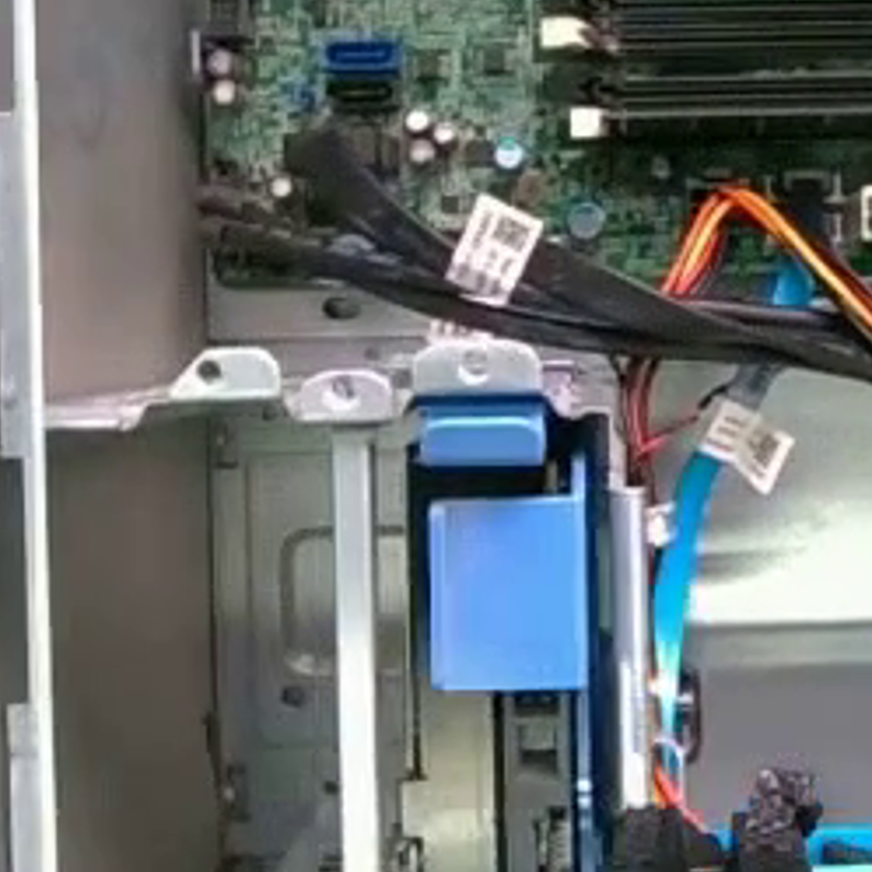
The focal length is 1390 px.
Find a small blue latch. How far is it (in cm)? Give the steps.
Position in the image: (506, 558)
Endpoints: (509, 499), (509, 691)
Span in the image = 691 - 499 = 192 px
True span ~ 2.6 cm
Distance from the camera = focal length * true span / span in the image = 1390 * 2.6 / 192 = 18.8 cm
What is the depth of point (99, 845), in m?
0.25
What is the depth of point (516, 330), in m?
0.27
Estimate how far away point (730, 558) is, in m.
0.35
